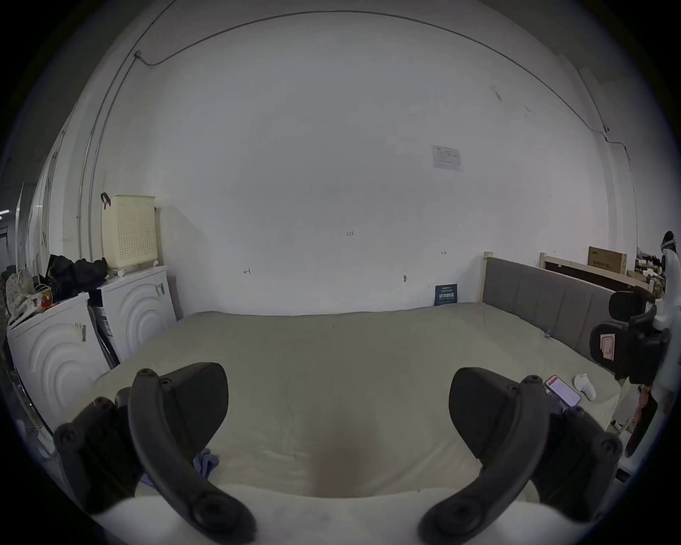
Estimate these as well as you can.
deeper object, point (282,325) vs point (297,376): point (282,325)
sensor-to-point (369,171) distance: 107.3 cm
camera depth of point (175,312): 118.4 cm
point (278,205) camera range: 108.8 cm
